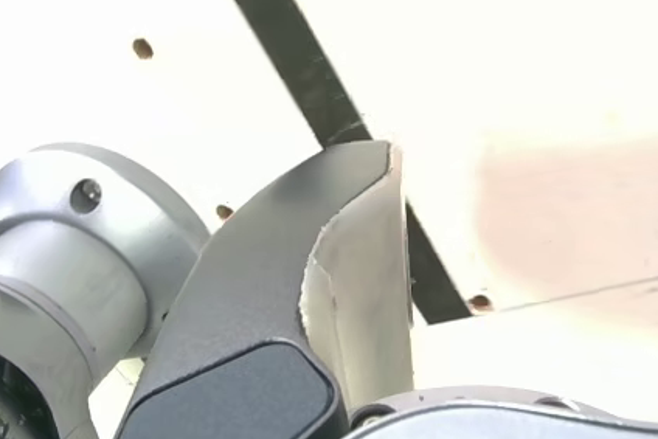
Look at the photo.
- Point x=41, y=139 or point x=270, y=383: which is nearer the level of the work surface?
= point x=41, y=139
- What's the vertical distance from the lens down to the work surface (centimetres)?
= 17.4
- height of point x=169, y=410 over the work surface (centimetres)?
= 13.6
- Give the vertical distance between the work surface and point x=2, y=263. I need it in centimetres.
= 4.6
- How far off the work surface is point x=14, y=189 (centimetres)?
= 1.6
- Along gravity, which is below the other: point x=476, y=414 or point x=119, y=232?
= point x=119, y=232
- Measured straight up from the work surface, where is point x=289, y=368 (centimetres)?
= 12.9
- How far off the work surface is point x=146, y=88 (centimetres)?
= 0.0
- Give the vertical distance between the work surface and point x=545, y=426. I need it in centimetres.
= 13.4
